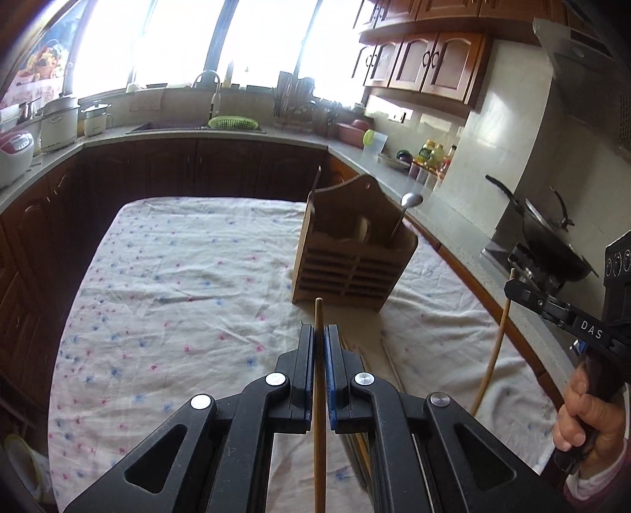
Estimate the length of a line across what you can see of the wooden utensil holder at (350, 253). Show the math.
Physical size: about 18.8 cm
Opposite edges: (346, 305), (370, 175)
Apparent size = sqrt((370 - 346)^2 + (305 - 175)^2) = 132 px
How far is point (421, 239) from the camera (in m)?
0.638
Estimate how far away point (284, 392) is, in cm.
7.1
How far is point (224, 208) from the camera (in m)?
0.492
